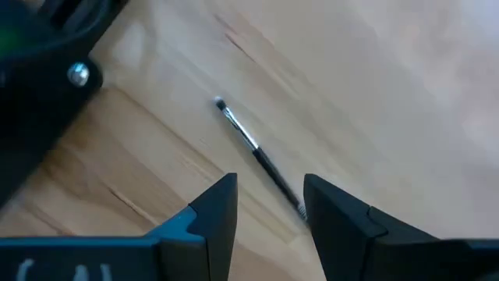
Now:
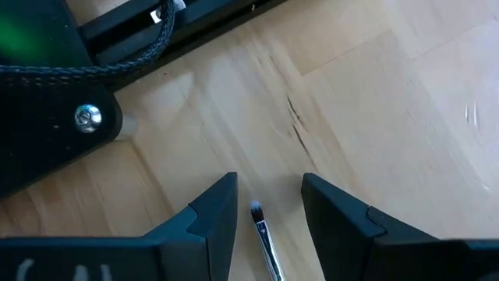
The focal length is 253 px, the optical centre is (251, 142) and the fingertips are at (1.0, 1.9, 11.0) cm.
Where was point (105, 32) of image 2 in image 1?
[59, 7]
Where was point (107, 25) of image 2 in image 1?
[58, 1]
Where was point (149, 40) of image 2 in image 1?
[93, 3]
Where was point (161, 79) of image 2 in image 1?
[118, 33]
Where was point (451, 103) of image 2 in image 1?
out of view
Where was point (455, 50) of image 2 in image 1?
out of view
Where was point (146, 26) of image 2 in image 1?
out of view
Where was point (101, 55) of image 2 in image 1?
[66, 24]
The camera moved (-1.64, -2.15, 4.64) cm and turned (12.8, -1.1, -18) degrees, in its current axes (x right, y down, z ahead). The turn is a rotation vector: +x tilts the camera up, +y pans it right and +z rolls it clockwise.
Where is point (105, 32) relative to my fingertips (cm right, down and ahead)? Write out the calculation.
In image 1: (59, 7)
Lens distortion: small
Corrected for the turn = (59, 7) rotated by (-12.8, 1.1, 18) degrees = (123, 29)
Shift in x = 123 - 105 = 18 px
Pixels from centre = 123 - 251 = -128 px
Depth = (focal length * move right - pixels from centre * move ahead) / shift = (253 * (-1.64) - (-128) * 4.64) / 18 = (-414.92 - (-593.92)) / 18 = 179 / 18 = 9.9 cm
Right of the camera = (x - centre x) * depth / focal length = (105 - 251) * 9.9 / 253 = -5.7 cm
Down from the camera = (y - centre y) * depth / focal length = (32 - 142) * 9.9 / 253 = -4.3 cm
Offset = (right, down, depth) - fingertips = (-5.7, -4.3, 9.9) - (1.0, 1.9, 11.0) = (-6.7, -6.2, -1.1) cm
Would closing now pinch that exact spot? no
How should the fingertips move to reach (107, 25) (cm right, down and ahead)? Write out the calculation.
In image 1: (58, 1)
Lens distortion: small
Corrected for the turn = (58, 1) rotated by (-12.8, 1.1, 18) degrees = (124, 24)
Shift in x = 124 - 107 = 17 px
Pixels from centre = 124 - 251 = -127 px
Depth = (focal length * move right - pixels from centre * move ahead) / shift = (253 * (-1.64) - (-127) * 4.64) / 17 = (-414.92 - (-589.28)) / 17 = 174.36 / 17 = 10.3 cm
Right of the camera = (x - centre x) * depth / focal length = (107 - 251) * 10.3 / 253 = -5.9 cm
Down from the camera = (y - centre y) * depth / focal length = (25 - 142) * 10.3 / 253 = -4.8 cm
Offset = (right, down, depth) - fingertips = (-5.9, -4.8, 10.3) - (1.0, 1.9, 11.0) = (-6.9, -6.7, -0.7) cm
Would closing now pinch that exact spot? no
